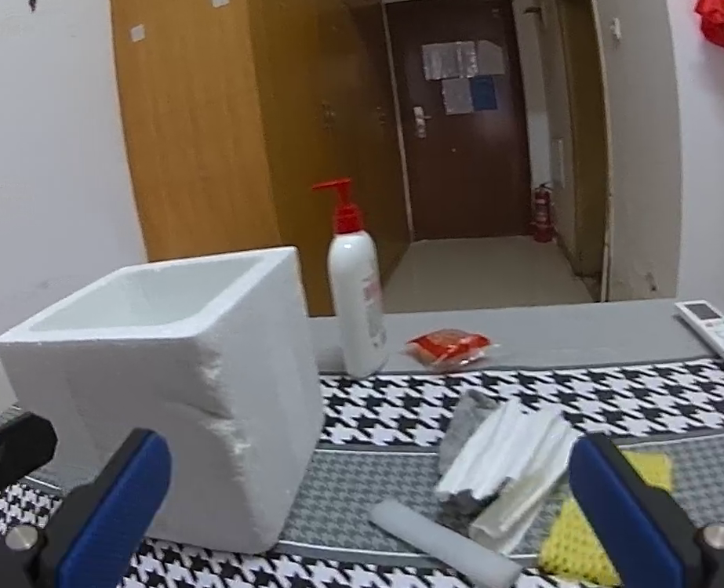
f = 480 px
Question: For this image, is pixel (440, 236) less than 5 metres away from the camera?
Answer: Yep

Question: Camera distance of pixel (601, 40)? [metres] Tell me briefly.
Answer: Pixel (601, 40) is at a depth of 1.65 metres.

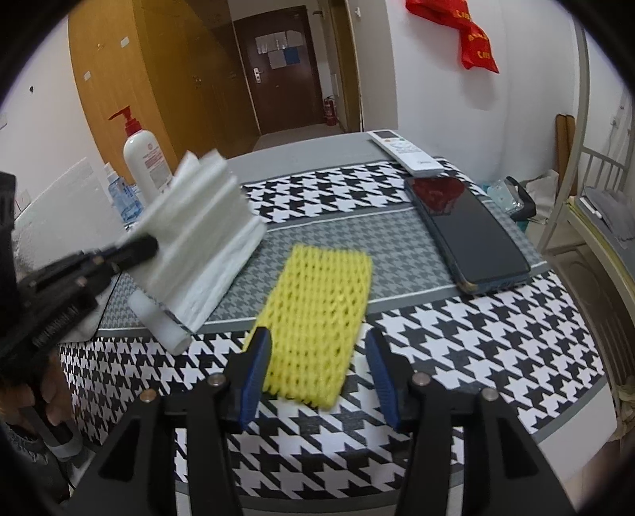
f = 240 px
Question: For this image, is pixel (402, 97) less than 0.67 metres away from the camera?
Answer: Nope

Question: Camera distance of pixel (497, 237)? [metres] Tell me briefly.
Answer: Pixel (497, 237) is at a depth of 0.17 metres.

